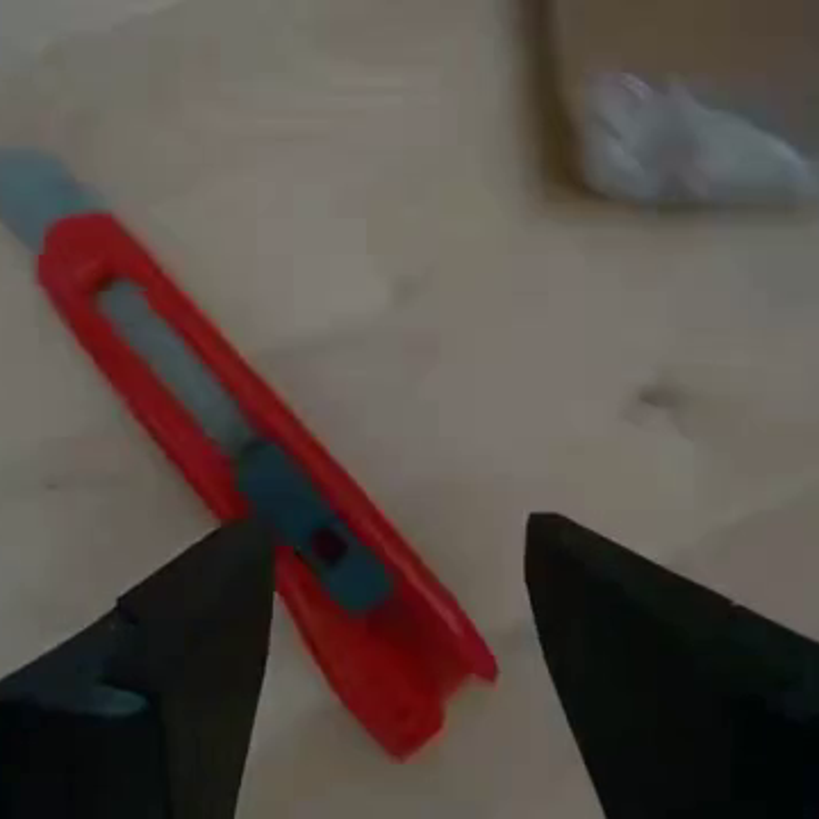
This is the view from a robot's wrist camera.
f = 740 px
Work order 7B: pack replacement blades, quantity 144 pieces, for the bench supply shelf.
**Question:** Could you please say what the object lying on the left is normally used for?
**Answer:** Cutting things like cardboard or paper

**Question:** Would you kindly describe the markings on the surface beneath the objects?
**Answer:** The pale surface has wood-like grain with a few small dark spots.

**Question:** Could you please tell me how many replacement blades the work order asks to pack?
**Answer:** 144 pieces

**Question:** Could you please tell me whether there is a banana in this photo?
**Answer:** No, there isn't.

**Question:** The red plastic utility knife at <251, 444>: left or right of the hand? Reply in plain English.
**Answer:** Measured against the claw, the red plastic utility knife at <251, 444> lies left.

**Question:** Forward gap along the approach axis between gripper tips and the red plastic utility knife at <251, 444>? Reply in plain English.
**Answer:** Projected onto the approach axis, the distance from the fingertips to the red plastic utility knife at <251, 444> comes to 59mm.

